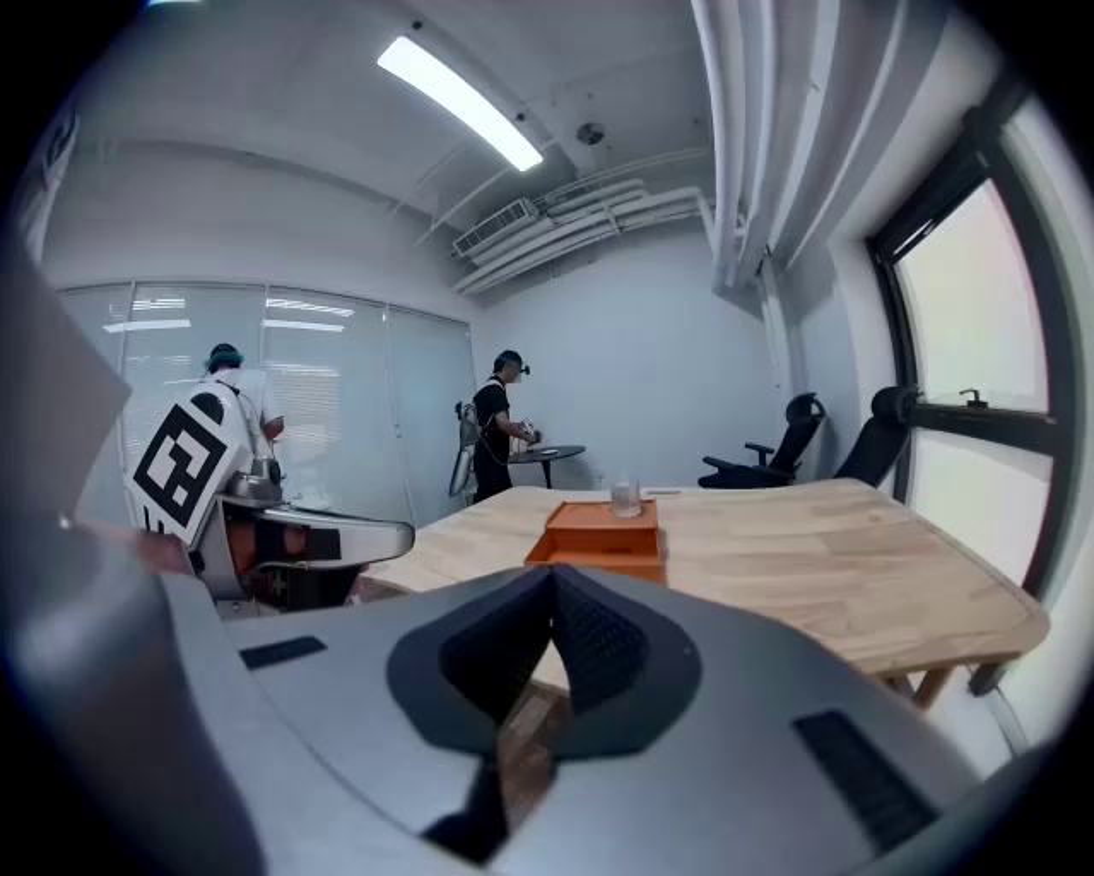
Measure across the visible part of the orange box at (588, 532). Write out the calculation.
Physical size ≈ 24.3 cm
Edges: (545, 526), (659, 542)
Apparent size = √((659 − 545)² + (542 − 526)²) = 115 px
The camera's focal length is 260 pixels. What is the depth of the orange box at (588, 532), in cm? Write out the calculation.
Distance = focal length × physical size ÷ apparent size = 260 × 24.3 ÷ 115 = 54.9 cm
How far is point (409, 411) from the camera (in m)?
2.323
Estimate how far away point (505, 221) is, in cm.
195.9
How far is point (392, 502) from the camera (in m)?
2.111
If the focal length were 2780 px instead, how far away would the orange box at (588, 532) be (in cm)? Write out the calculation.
Distance = focal length × physical size ÷ apparent size = 2780 × 24.3 ÷ 115 = 587.4 cm
